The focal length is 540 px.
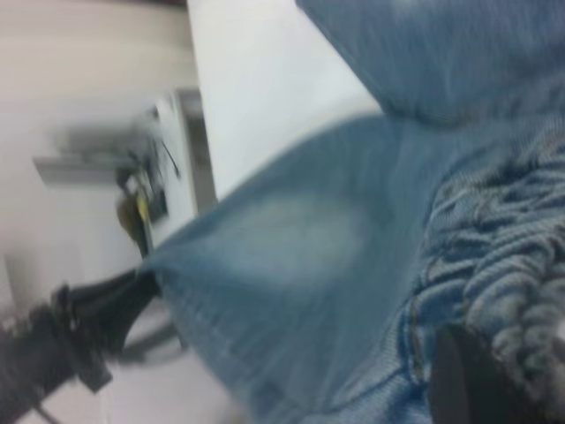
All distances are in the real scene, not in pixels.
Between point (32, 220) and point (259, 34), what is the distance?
3.06 metres

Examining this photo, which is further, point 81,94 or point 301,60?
point 81,94

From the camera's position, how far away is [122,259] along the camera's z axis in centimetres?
356.5

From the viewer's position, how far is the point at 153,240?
2.79 metres

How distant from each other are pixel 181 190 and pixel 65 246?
177.6 cm

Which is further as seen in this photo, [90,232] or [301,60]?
[90,232]

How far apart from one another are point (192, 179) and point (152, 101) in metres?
0.45

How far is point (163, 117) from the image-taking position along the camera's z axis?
2.02m

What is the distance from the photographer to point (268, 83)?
2.187ft

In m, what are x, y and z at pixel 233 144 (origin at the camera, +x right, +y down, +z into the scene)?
(-0.069, -0.113, 0.835)

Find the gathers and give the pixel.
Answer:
(503, 266)

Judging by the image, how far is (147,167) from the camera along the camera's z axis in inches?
100.20

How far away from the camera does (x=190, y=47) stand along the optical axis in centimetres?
104.9

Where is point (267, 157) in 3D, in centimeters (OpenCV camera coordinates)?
(-1.3, -7.8, 70.8)

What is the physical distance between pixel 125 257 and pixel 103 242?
0.17 meters

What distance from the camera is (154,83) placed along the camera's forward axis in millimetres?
1114

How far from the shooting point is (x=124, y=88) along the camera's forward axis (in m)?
1.11
